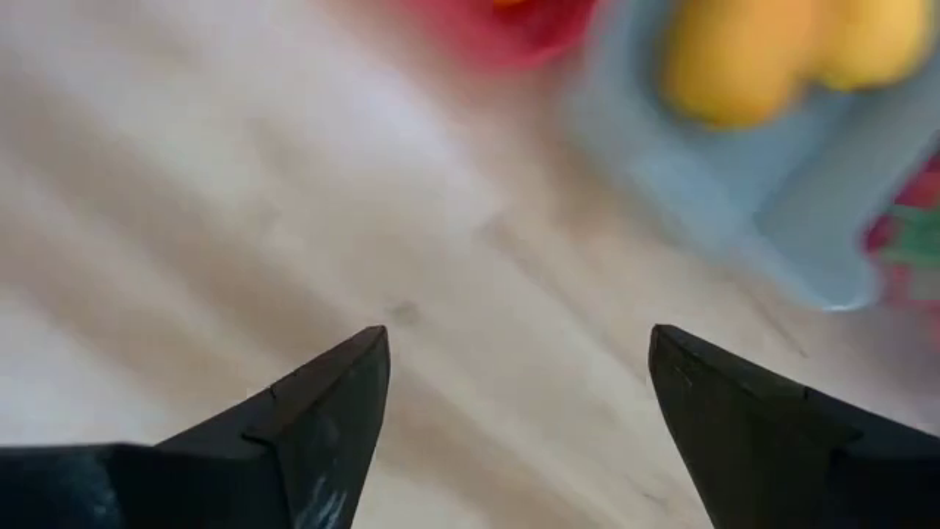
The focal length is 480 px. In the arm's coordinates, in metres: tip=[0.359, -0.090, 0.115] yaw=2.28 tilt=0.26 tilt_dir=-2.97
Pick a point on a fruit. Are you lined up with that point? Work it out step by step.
Fruit: pixel (742, 43)
Spot straight below the gripper: (465, 273)
Gap right in the picture ≈ 0.101 m
Gap up in the picture ≈ 0.093 m
Picture right, in the arm's axes = (cos(yaw), sin(yaw)) = (cos(2.28), sin(2.28)) = (-0.651, 0.759)
Picture up, in the arm's axes = (-sin(yaw), cos(yaw)) = (-0.759, -0.651)
Move = gap right · picture right + gap up · picture up = 0.101 · (-0.651, 0.759) + 0.093 · (-0.759, -0.651) = (-0.136, 0.016) m
New position = tip + move = (0.359, -0.090) + (-0.136, 0.016) = (0.223, -0.074) m
Length of the move = √((-0.136)² + 0.016²) = 0.137 m
Lined up (within 0.02 m)? 0.137 ≥ 0.02, so no
